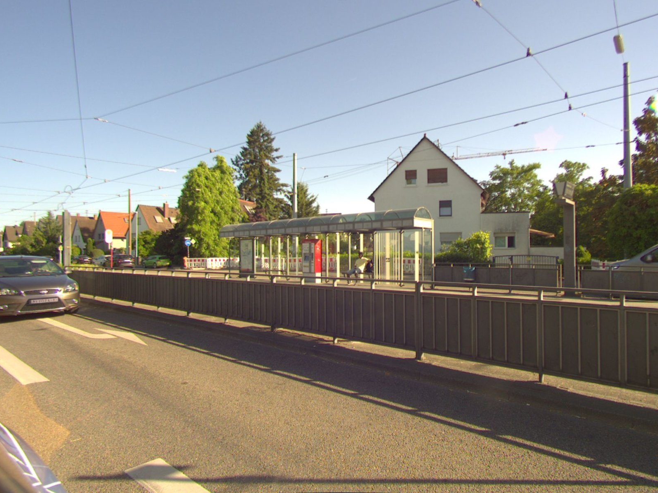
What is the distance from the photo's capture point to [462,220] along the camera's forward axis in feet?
114

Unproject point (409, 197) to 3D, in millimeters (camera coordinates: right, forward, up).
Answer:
(7223, 36311, 4267)

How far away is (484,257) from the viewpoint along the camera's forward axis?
2439cm

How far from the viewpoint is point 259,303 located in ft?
23.5

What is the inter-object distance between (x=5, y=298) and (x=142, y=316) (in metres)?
3.05

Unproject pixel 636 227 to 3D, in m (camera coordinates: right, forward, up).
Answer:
(14.43, 18.68, 0.84)

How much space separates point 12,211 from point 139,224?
37.0 meters

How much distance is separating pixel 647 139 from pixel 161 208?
7241 cm

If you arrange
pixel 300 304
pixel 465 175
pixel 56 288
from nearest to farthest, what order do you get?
pixel 300 304
pixel 56 288
pixel 465 175

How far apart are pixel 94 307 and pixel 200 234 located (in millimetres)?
34271

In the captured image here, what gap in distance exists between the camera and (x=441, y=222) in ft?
116

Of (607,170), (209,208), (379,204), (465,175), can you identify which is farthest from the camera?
(209,208)

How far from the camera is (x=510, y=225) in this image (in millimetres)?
33537

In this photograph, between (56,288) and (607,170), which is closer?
(56,288)

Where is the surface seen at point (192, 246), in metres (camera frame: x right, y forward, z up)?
(-14.60, 44.70, 0.01)

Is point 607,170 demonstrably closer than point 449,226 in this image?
Yes

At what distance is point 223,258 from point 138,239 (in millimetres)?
22512

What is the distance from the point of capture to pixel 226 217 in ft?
162

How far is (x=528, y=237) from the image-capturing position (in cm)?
3308

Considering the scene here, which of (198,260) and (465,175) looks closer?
(465,175)

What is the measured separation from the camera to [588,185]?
128 feet

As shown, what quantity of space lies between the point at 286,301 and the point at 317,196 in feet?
194

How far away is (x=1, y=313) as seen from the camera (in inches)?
375
